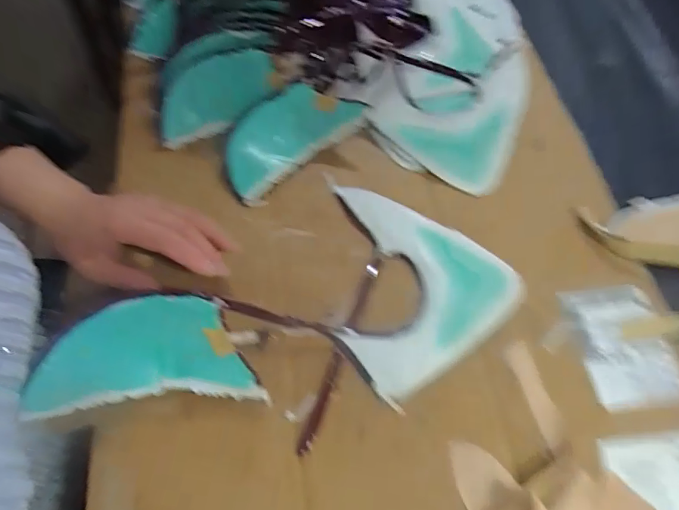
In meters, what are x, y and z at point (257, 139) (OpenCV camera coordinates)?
(-0.082, -0.115, 0.455)

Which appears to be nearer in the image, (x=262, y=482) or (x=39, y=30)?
(x=262, y=482)

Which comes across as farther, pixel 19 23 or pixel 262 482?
pixel 19 23

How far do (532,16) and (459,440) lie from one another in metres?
1.01

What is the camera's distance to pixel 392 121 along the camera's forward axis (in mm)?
463

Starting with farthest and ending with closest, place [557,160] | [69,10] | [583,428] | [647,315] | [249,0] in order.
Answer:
[69,10] → [557,160] → [249,0] → [647,315] → [583,428]

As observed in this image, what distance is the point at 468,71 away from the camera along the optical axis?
1.618 feet

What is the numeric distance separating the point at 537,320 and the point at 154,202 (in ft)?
1.11

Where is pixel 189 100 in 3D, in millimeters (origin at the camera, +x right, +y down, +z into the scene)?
(-149, -153, 454)

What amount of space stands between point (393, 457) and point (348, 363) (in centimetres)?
7.6

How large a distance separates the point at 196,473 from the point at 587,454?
28.9cm

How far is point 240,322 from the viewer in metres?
0.36

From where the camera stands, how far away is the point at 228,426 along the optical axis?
1.098ft

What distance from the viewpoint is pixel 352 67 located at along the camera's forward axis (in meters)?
0.48

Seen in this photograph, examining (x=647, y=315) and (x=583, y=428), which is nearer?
(x=583, y=428)

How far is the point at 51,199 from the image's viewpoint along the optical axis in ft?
1.17

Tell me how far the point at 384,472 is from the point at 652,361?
24.9 centimetres

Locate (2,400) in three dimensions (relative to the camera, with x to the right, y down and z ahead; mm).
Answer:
(-169, 73, 229)

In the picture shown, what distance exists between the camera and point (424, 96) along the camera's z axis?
0.48m

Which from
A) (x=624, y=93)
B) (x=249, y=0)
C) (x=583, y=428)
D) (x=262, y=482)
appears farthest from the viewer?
(x=624, y=93)

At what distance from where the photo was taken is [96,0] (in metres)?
1.22

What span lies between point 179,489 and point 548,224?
395mm

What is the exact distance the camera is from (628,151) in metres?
0.66
